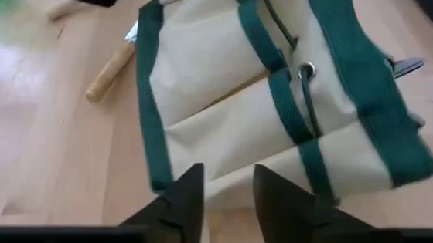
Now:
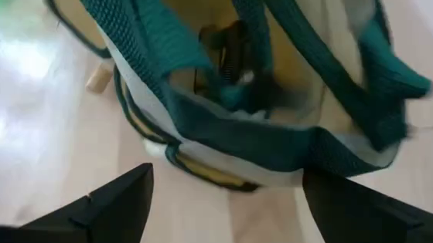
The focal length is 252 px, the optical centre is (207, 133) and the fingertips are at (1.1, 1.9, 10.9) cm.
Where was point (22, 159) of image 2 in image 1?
[10, 157]
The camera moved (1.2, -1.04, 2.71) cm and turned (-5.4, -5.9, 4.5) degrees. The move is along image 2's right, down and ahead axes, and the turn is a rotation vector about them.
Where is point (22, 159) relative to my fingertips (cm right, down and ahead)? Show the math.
Match in image 1: (10, 157)
Lens distortion: small
Without the rotation = (10, 157) rotated by (5.4, 5.9, -4.5) degrees = (51, 146)
Disparity in x = 51 - 22 = 29 px
Pixels from centre = 51 - 207 = -156 px
Depth = (focal length × move right - pixels from centre × move ahead) / disparity = (252 × 1.2 - (-156) × 2.71) / 29 = (302.4 - (-422.76)) / 29 = 725.16 / 29 = 25.0 cm
Right of the camera ≈ -18.6 cm
Down from the camera ≈ 2.6 cm
Offset = (right, down, depth) - fingertips = (-18.6, 2.6, 25.0) - (1.1, 1.9, 10.9) = (-19.7, 0.7, 14.1) cm
Would the fingertips close on that exact spot? no
